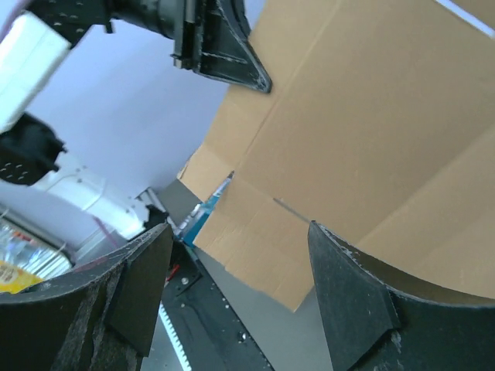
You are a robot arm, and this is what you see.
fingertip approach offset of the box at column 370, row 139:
15.1 centimetres
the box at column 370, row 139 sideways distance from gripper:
right: 12.7 centimetres
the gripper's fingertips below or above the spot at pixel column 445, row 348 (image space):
above
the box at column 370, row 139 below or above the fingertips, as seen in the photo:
above
